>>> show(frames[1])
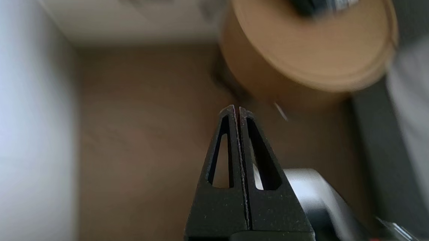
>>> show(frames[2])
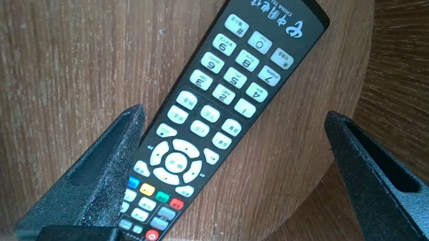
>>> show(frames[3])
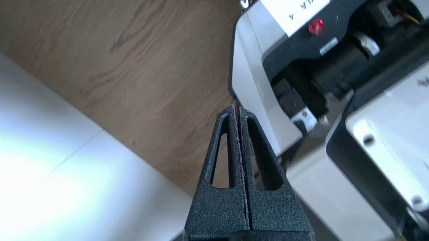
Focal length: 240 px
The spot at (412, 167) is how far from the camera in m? about 0.245 meters
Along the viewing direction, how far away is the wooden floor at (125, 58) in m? about 0.877 meters
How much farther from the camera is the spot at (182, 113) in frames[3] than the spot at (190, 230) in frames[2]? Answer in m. 0.751 meters
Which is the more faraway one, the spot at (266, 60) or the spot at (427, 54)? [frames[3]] the spot at (266, 60)
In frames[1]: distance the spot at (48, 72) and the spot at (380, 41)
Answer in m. about 0.959 meters
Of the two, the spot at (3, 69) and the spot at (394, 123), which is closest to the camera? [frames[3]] the spot at (394, 123)
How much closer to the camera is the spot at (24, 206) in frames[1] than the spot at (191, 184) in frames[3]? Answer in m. 0.438 meters
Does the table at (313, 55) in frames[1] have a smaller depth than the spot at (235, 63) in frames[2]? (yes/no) no
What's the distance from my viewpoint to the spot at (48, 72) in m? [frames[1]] about 0.785 meters
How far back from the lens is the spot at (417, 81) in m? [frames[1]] about 0.744 meters
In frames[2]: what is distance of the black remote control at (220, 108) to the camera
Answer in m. about 0.132 meters
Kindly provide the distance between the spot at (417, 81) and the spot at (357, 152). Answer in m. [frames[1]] about 0.541 meters
